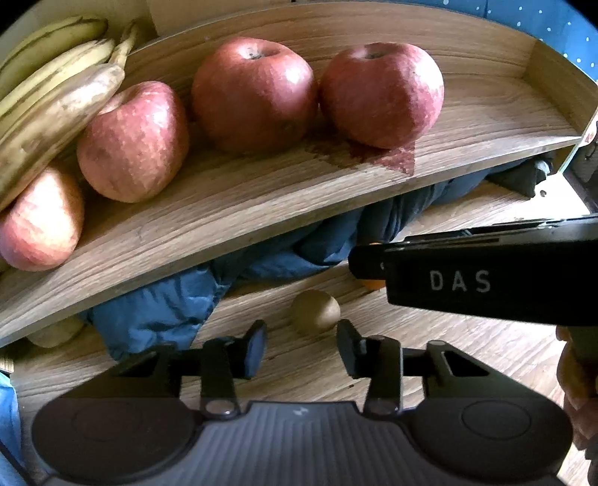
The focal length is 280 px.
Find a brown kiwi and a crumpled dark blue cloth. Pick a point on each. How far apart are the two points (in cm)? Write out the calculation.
Brown kiwi: at (315, 312), depth ~ 15.7 cm
Crumpled dark blue cloth: at (168, 310), depth ~ 14.7 cm
Offset across the image ~ 8.6 cm
Depth offset = 15.7 - 14.7 = 1.0 cm
Straight-line distance = sqrt(offset across the image**2 + depth offset**2) = sqrt(8.6**2 + 1.0**2) = 8.7 cm
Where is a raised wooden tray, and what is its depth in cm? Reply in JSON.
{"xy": [262, 194], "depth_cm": 13.7}
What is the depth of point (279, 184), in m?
0.139
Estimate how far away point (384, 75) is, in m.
0.104
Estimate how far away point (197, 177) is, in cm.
14.4
